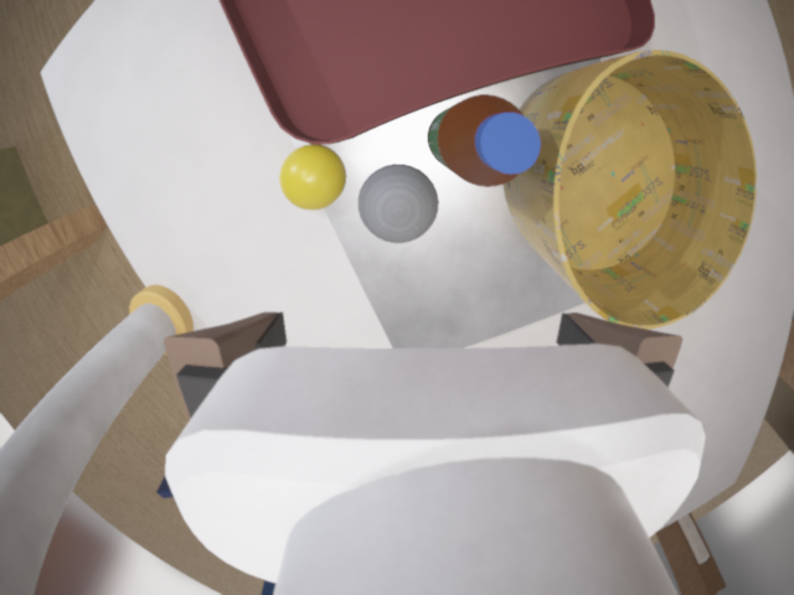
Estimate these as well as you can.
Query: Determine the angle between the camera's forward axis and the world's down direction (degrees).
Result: 26°.
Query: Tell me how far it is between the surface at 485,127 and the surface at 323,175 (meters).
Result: 0.147 m.
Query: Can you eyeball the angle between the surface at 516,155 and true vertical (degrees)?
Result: 90°.
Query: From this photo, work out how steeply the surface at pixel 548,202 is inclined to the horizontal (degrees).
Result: 88°.
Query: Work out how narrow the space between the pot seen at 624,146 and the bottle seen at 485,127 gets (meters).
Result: 0.012 m.
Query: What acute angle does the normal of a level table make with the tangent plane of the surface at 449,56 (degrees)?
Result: 90°.
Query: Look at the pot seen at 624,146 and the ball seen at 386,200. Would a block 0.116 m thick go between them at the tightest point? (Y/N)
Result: N.
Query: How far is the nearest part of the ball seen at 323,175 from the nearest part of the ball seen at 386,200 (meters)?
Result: 0.014 m.
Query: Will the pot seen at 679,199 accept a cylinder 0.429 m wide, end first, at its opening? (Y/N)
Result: N.
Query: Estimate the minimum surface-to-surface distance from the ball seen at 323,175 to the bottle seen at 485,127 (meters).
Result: 0.072 m.
